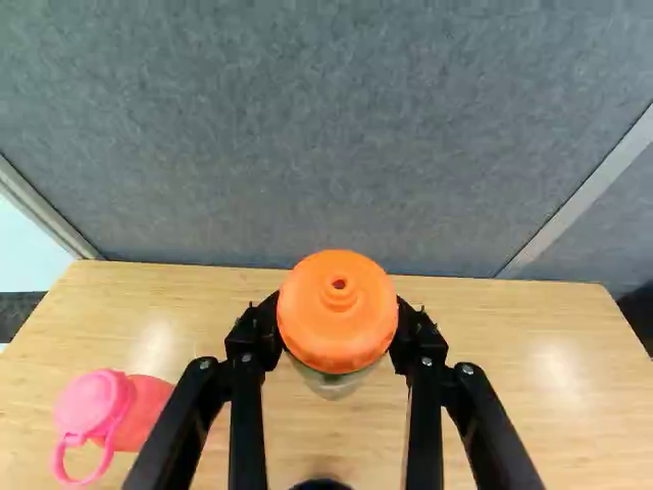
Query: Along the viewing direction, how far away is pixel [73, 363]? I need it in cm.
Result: 35.3 cm
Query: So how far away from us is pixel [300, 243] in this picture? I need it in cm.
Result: 45.0 cm
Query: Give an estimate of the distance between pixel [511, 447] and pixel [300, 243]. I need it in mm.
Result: 397 mm
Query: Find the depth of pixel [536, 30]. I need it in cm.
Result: 21.2 cm
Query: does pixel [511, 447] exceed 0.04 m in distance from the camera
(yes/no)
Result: yes
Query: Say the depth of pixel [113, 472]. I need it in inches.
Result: 11.1 in
